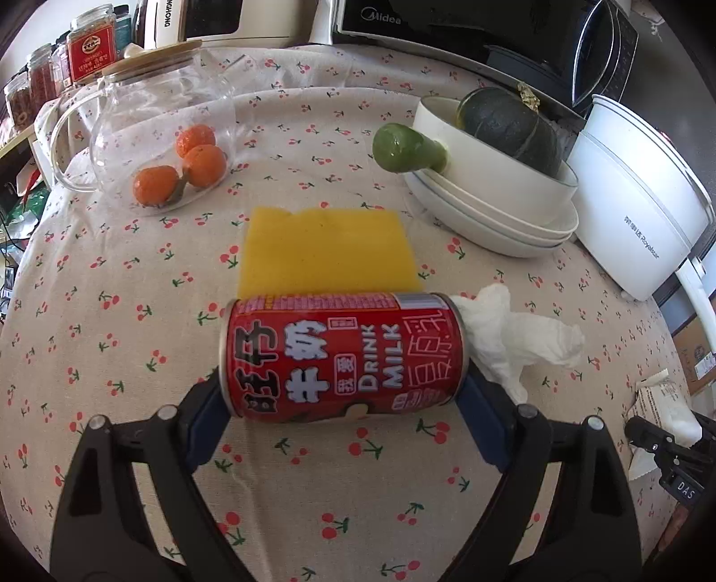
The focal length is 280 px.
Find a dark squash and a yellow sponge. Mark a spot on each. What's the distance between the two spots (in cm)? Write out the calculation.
Dark squash: pixel (491, 114), depth ≈ 15.4 cm
Yellow sponge: pixel (312, 249), depth ≈ 13.1 cm
Difference in the image plane ≈ 16.3 cm
Depth difference = 15.4 − 13.1 = 2.3 cm
Distance = √(difference in the image plane² + depth difference²) = √(16.3² + 2.3²) = 16.5 cm
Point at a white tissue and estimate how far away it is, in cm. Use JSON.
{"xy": [505, 340], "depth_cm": 10.3}
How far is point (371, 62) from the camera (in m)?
0.24
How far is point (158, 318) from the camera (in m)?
0.13
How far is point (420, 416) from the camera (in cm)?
11.8
